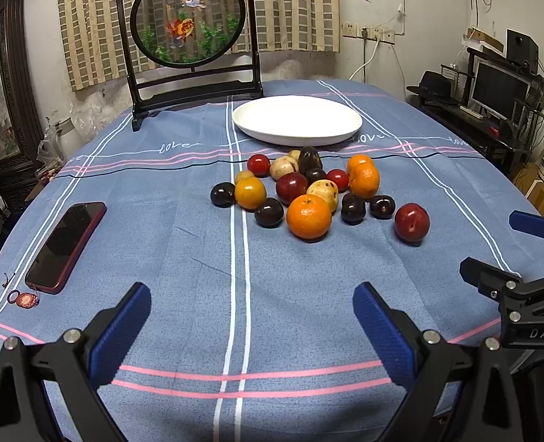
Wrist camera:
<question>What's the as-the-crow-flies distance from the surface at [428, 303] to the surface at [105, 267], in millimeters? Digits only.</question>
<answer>326</answer>
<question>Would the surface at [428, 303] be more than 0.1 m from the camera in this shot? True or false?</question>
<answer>true</answer>
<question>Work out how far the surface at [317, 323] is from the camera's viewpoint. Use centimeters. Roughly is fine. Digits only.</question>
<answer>18</answer>
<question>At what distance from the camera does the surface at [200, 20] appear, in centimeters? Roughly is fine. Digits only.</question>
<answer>46</answer>
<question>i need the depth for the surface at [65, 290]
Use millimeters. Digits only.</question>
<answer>201</answer>
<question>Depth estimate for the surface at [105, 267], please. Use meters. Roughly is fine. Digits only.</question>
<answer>0.23</answer>
